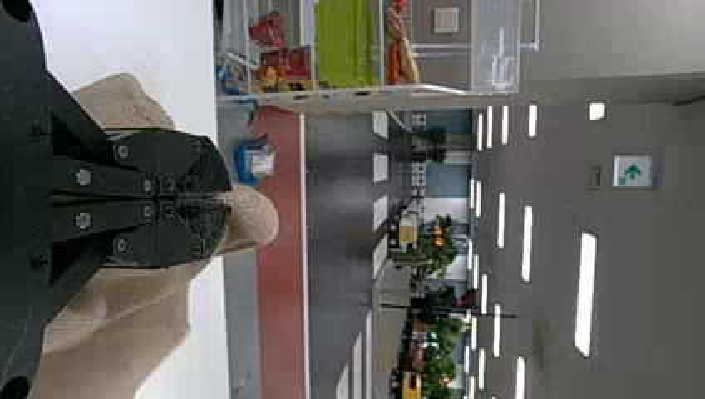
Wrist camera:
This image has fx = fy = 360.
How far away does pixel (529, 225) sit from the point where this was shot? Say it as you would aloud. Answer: Six hundred one centimetres.
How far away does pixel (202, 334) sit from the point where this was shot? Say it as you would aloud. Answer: Fifty-one centimetres.
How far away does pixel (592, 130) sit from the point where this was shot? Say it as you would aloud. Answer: Three hundred sixty-seven centimetres.
